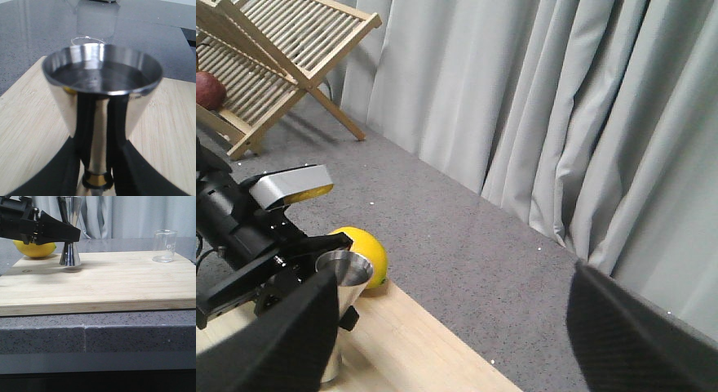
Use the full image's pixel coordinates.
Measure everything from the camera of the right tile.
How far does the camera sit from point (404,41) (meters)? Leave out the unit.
0.854
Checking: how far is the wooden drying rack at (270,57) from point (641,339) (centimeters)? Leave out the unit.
76.1
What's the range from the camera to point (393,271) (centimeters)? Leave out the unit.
55.8
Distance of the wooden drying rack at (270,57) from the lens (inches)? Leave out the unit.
27.4
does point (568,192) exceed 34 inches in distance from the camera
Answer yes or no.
No
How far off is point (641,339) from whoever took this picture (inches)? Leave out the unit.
3.0
